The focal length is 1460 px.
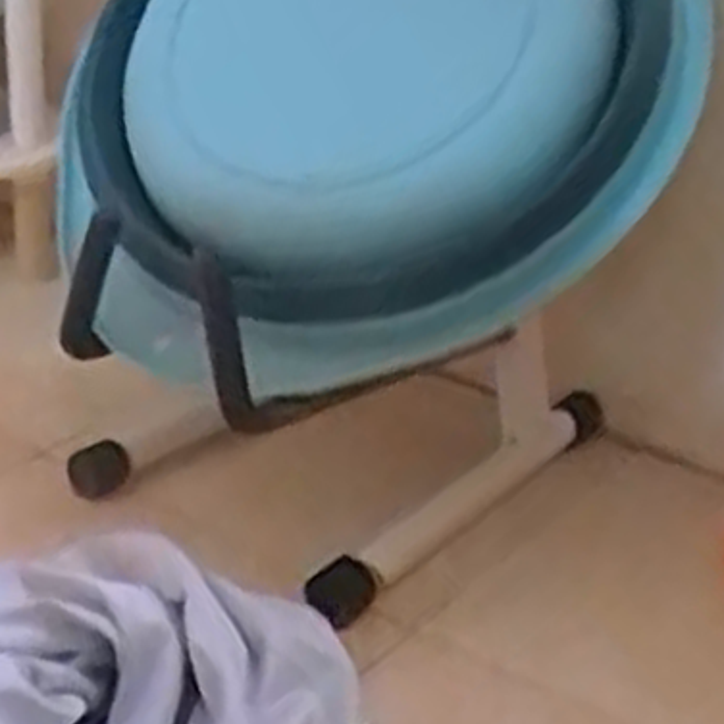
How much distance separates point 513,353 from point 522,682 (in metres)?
0.259

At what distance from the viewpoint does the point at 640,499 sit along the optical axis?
37.39 inches

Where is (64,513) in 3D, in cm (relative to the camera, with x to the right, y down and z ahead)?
(-18.8, 9.5, 91.4)

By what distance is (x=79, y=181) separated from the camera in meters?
0.864

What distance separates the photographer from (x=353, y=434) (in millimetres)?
951

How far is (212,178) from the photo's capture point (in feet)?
2.731

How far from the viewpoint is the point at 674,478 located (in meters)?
0.969

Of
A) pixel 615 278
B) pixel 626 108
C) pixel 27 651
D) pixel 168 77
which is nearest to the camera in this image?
pixel 27 651

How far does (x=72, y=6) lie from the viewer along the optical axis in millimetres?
1164

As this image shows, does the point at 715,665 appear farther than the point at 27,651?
Yes

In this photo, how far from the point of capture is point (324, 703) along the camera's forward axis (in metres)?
0.701

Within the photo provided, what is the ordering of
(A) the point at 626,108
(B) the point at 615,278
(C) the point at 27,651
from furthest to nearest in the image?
(B) the point at 615,278 → (A) the point at 626,108 → (C) the point at 27,651

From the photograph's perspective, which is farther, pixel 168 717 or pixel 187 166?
pixel 187 166

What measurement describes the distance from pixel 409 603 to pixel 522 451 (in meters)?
0.149

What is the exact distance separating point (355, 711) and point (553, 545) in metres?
0.232

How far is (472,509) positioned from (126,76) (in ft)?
1.111

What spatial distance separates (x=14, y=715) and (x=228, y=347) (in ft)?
0.715

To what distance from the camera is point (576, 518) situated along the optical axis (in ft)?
3.037

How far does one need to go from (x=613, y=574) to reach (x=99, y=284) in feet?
1.135

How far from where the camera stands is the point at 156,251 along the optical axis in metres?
0.803

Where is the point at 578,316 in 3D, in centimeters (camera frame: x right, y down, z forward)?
(16.1, -3.3, 109.7)

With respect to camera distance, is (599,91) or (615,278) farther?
(615,278)

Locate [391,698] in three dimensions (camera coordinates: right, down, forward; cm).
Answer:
(1.5, 17.2, 74.2)
